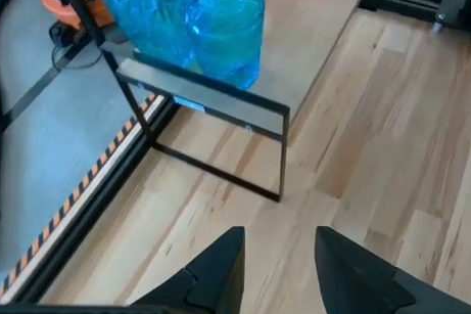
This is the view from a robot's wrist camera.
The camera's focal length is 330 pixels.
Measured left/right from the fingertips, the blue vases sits 54 mm left.
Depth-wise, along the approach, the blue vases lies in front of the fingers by 201 mm.
